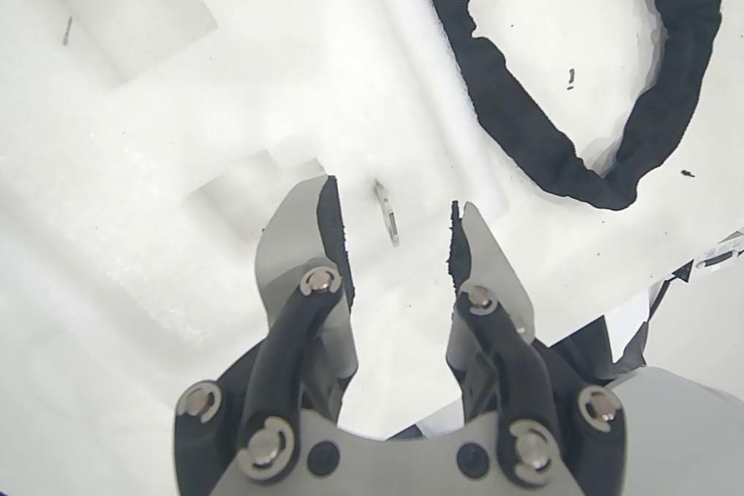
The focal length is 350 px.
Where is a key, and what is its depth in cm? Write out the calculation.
Pixel: (389, 216)
Edges: (377, 181), (398, 245)
Span in pixels = sqrt((398 - 377)**2 + (245 - 181)**2) = 67 px
Physical span ~ 4.2 cm
Distance = focal length * physical span / span in pixels = 350 * 4.2 / 67 = 21.9 cm
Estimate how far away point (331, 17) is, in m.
0.164
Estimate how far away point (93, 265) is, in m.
0.177
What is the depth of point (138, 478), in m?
0.236
